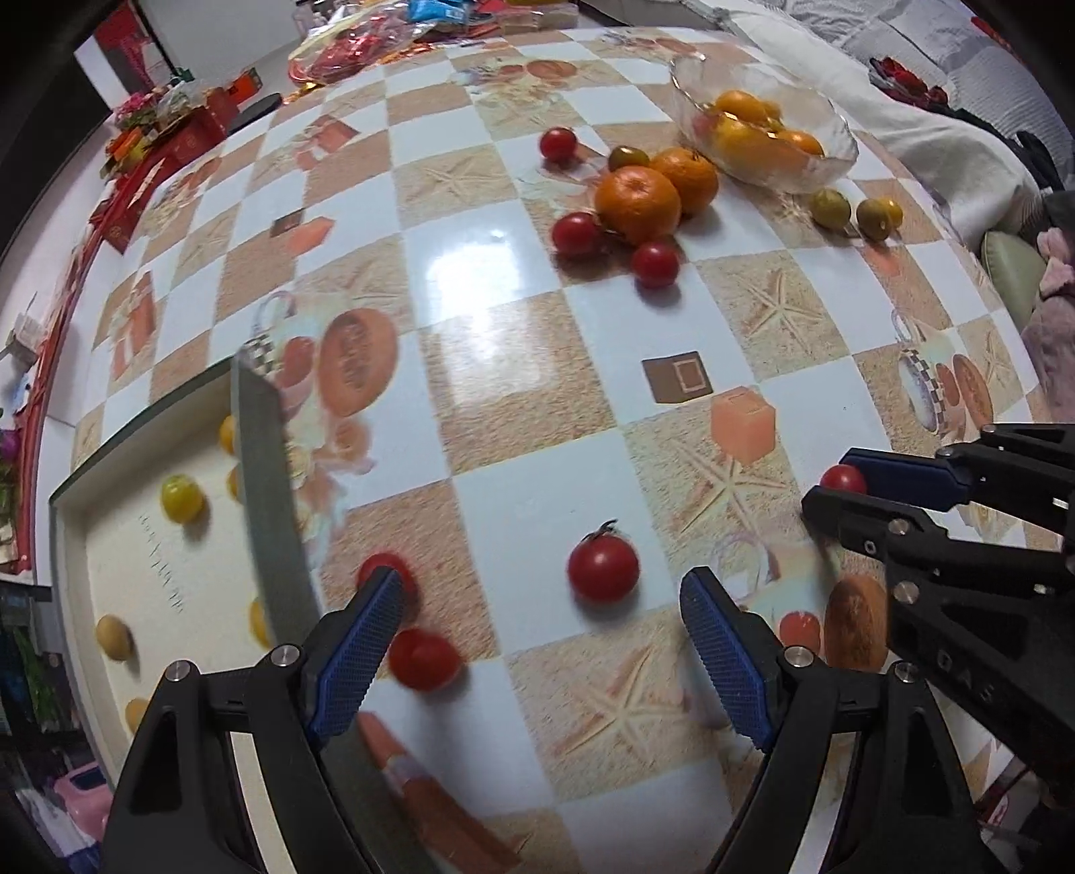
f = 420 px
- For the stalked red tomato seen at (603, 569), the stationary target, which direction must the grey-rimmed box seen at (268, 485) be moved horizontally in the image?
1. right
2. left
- 1. right
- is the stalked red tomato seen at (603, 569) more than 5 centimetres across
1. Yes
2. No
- 2. No
